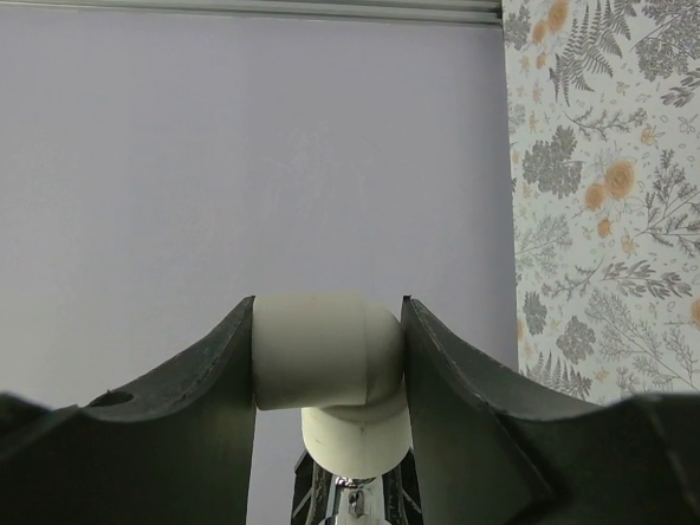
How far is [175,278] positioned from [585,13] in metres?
0.63

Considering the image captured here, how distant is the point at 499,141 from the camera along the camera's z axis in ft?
2.53

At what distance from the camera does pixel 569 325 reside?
57.8 centimetres

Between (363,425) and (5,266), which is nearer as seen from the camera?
(363,425)

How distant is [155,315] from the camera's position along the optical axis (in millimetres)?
668

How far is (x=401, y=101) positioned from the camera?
0.74 m

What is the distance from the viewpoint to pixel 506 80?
0.70 m

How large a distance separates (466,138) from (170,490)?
0.77 metres

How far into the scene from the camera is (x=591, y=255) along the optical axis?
53.2 cm

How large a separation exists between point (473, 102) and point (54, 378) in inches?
30.18

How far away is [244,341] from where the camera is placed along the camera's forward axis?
0.371 ft

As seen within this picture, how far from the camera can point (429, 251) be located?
747mm

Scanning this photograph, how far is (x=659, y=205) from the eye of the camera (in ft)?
1.44

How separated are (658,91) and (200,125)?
0.57 m

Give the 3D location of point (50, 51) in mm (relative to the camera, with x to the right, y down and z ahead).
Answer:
(-433, -305, 649)

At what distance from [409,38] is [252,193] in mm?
362

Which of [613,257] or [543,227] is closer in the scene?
[613,257]

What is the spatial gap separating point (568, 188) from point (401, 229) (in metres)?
0.26

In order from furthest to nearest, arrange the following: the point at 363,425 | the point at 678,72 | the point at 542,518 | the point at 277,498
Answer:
the point at 277,498
the point at 678,72
the point at 363,425
the point at 542,518

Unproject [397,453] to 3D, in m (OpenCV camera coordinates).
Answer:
(0.015, 0.061, 0.149)

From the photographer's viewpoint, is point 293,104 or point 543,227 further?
point 293,104

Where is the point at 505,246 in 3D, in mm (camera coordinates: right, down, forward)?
(257, -26, 770)

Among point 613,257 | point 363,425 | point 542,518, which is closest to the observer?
point 542,518
